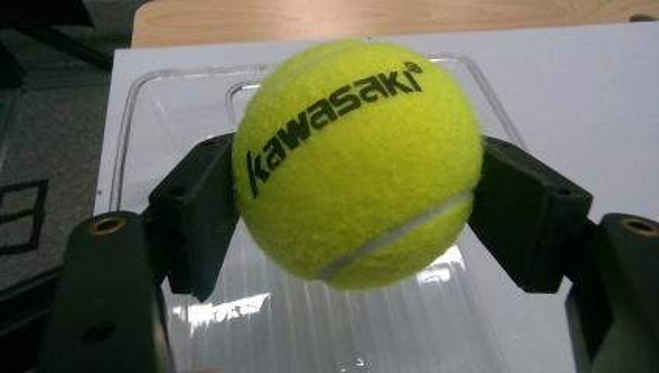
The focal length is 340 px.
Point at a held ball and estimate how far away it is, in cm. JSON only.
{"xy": [358, 163], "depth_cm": 6.0}
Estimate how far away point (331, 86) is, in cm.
6.3
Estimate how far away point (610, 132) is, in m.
0.258
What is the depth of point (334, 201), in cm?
6.1
